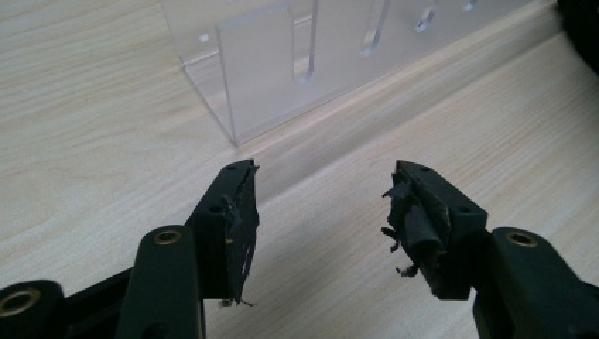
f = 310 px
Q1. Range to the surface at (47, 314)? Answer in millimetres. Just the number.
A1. 52

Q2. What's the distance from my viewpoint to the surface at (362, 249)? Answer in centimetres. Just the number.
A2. 13.5

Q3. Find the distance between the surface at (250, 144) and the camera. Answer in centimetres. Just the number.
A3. 15.5

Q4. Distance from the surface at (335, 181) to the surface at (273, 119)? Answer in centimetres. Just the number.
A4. 4.3

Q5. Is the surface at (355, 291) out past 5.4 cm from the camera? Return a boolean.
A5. True

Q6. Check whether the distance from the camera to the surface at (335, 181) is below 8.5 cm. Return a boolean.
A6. False

